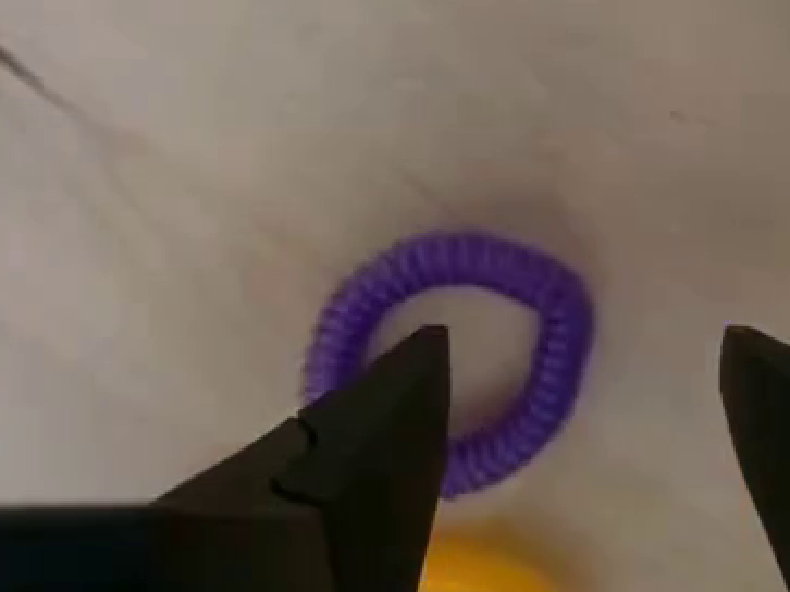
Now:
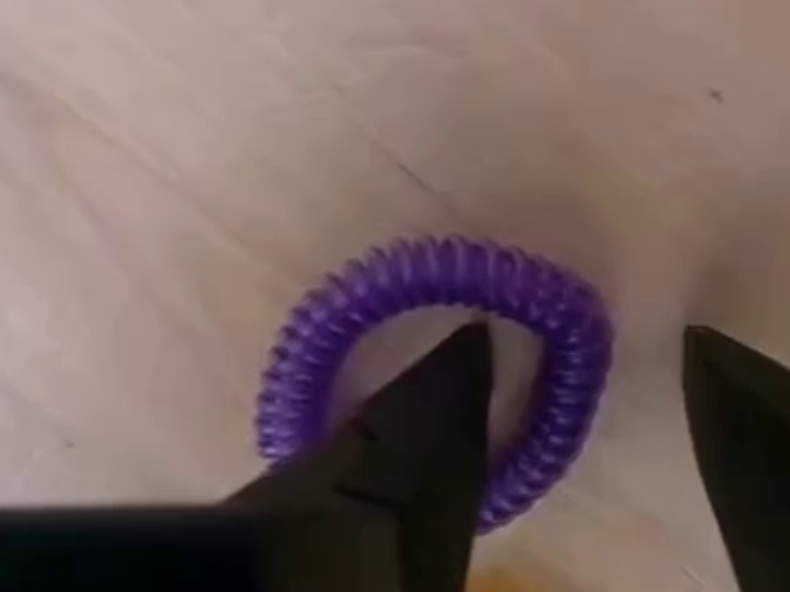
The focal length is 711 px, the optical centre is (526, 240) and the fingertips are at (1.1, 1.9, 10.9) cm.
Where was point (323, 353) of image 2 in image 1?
[355, 326]
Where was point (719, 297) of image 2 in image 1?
[682, 277]
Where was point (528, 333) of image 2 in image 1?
[524, 310]
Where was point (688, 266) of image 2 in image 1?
[657, 252]
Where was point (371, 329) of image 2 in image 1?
[394, 305]
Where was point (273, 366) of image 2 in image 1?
[316, 338]
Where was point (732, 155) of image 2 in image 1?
[687, 163]
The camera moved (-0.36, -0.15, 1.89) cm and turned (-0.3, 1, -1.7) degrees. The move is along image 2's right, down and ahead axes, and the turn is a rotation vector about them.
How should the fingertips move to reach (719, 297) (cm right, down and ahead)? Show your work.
In image 1: (682, 277)
Lens distortion: small
With the camera's turn undone = (682, 277) rotated by (0.3, -1, 1.7) degrees = (668, 278)
Parallax in x = 668 - 719 = -51 px
Pixels from centre = 668 - 526 = 142 px
Depth = (focal length × move right - pixels from centre × move ahead) / parallax = (711 × (-0.36) - 142 × 1.89) / (-51) = (-255.96 - 268.38) / (-51) = -524.34 / (-51) = 10.3 cm
Right of the camera = (x - centre x) × depth / focal length = (719 - 526) × 10.3 / 711 = 2.8 cm
Down from the camera = (y - centre y) × depth / focal length = (297 - 240) × 10.3 / 711 = 0.8 cm
From the fingertips = (right, down, depth) - fingertips = (2.8, 0.8, 10.3) - (1.1, 1.9, 10.9) = (1.7, -1.1, -0.6) cm
Would the fingertips close on that exact spot? maybe
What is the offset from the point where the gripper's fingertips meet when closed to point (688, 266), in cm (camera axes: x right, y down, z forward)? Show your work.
In image 1: (657, 252)
Lens distortion: small
With the camera's turn undone = (657, 252) rotated by (0.3, -1, 1.7) degrees = (644, 252)
Parallax in x = 644 - 688 = -44 px
Pixels from centre = 644 - 526 = 118 px
Depth = (focal length × move right - pixels from centre × move ahead) / parallax = (711 × (-0.36) - 118 × 1.89) / (-44) = (-255.96 - 223.02) / (-44) = -478.98 / (-44) = 10.9 cm
Right of the camera = (x - centre x) × depth / focal length = (688 - 526) × 10.9 / 711 = 2.5 cm
Down from the camera = (y - centre y) × depth / focal length = (266 - 240) × 10.9 / 711 = 0.4 cm
From the fingertips = (right, down, depth) - fingertips = (2.5, 0.4, 10.9) - (1.1, 1.9, 10.9) = (1.4, -1.5, 0.0) cm
Would the fingertips close on that exact spot? maybe
